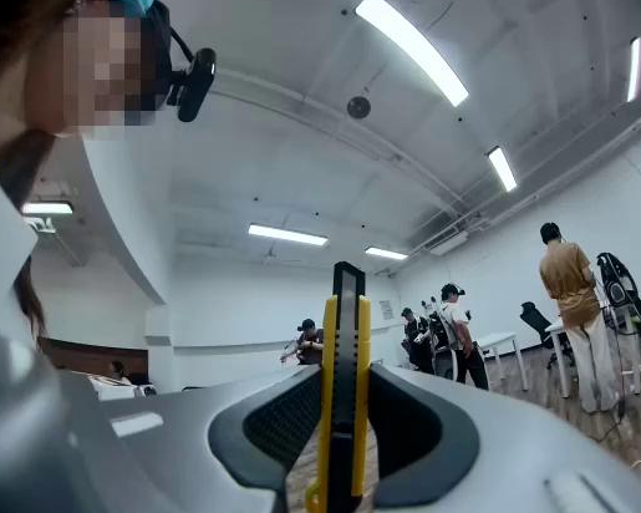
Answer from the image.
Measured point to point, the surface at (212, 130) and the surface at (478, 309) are 5.10 m apart.
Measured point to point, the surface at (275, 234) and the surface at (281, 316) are 1.55 m apart.
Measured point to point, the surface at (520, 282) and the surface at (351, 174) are 3.53 m apart.
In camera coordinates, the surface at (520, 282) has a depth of 2.23 m.
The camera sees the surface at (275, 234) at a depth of 2.49 m.
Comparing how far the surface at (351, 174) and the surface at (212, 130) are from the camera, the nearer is the surface at (212, 130).
